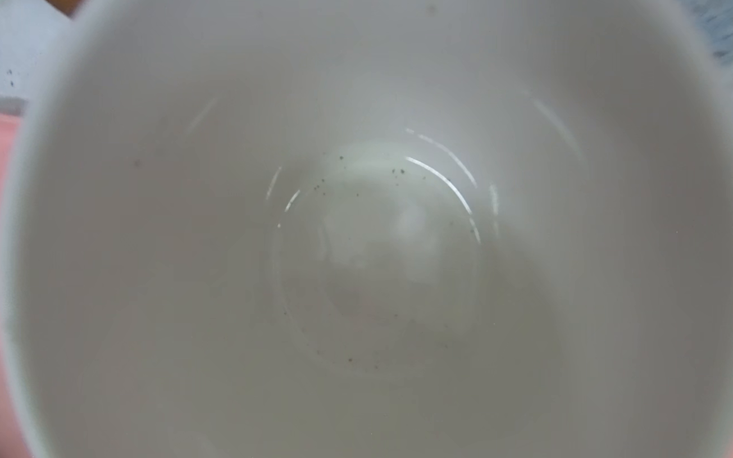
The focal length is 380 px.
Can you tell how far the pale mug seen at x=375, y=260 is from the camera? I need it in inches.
Maybe 5 in.
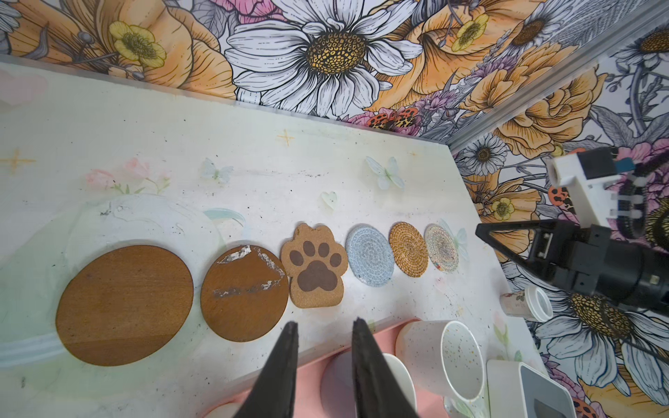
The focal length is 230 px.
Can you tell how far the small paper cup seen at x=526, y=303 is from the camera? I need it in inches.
Maybe 21 in.
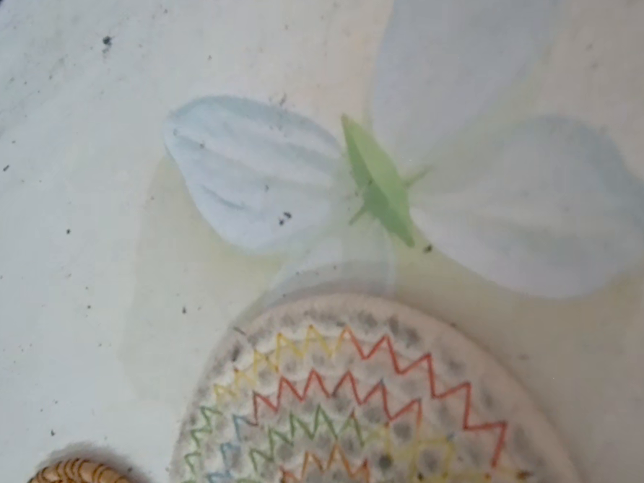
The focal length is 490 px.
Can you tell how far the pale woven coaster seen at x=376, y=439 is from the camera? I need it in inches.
Maybe 4 in.
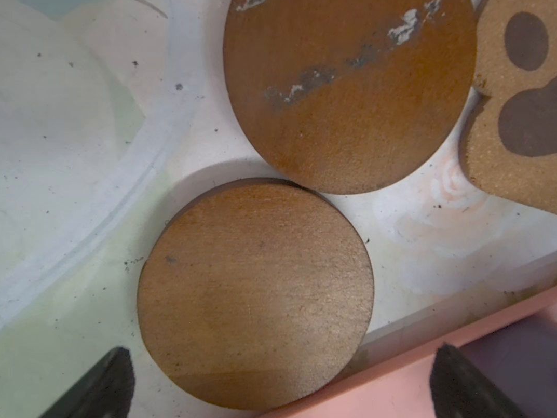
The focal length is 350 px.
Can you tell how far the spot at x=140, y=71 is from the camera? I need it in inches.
Maybe 6 in.
